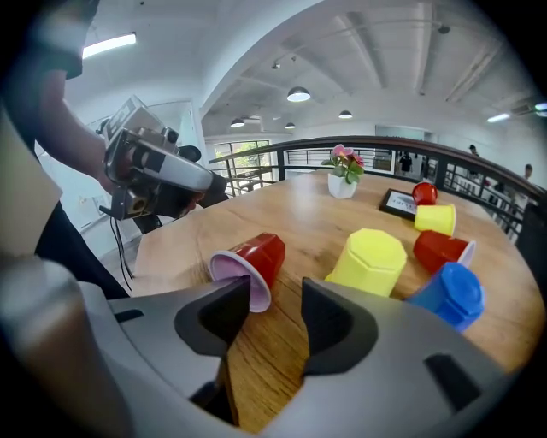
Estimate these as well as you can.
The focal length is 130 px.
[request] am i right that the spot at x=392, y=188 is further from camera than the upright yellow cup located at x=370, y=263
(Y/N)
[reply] Y.
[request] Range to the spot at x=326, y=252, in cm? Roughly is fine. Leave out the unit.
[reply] 19
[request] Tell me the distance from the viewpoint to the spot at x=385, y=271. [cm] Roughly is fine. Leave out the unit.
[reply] 7
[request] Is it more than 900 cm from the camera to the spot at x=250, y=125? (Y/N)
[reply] N.
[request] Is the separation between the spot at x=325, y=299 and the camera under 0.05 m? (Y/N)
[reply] N.
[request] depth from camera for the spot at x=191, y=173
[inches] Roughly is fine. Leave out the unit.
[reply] 4
